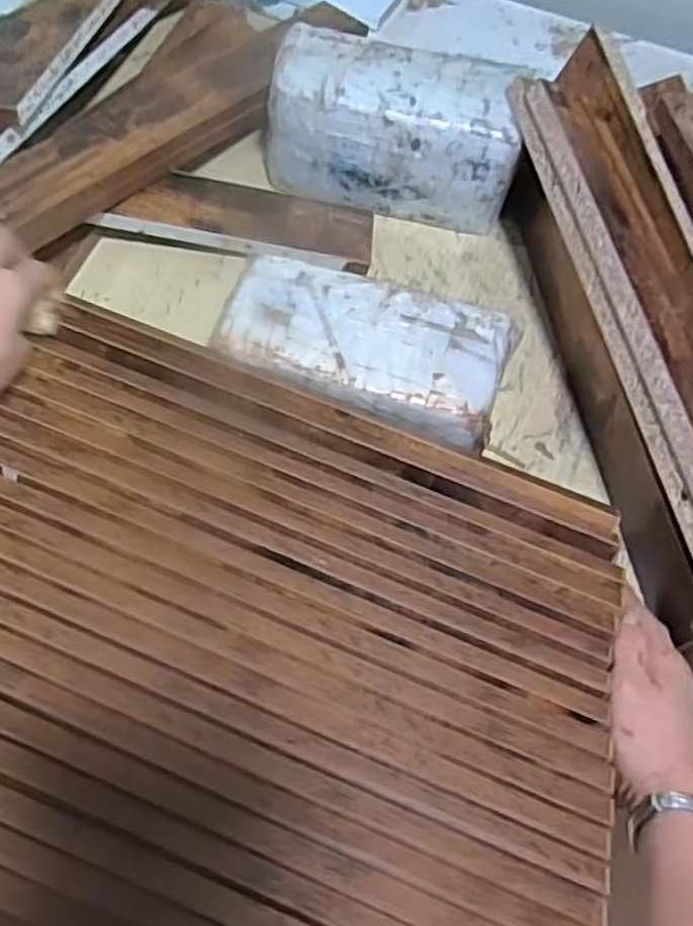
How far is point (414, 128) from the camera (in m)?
0.578
